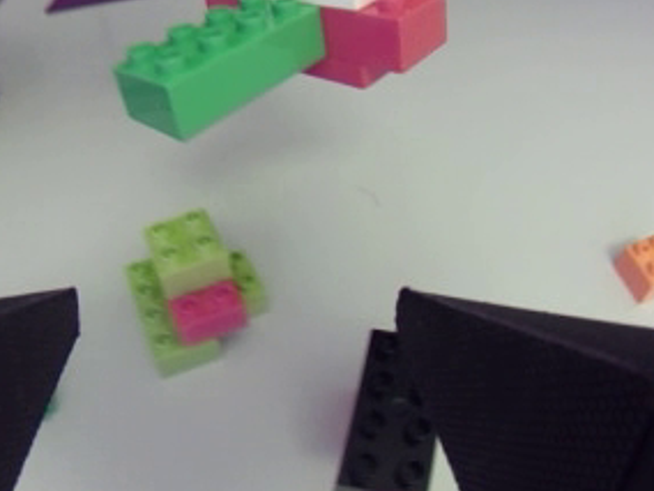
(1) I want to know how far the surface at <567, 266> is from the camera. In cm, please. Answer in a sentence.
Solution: The surface at <567, 266> sits 29.3 cm from the camera.
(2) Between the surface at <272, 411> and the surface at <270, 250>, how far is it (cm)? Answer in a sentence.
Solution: The real-world distance between the surface at <270, 250> and the surface at <272, 411> is approximately 9.9 cm.
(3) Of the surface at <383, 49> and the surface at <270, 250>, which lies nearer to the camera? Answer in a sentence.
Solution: Weighing the surface at <383, 49> against the surface at <270, 250> for camera distance, the nearer is the surface at <383, 49>.
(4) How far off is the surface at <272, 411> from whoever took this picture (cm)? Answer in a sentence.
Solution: The surface at <272, 411> is at a depth of 23.5 cm.
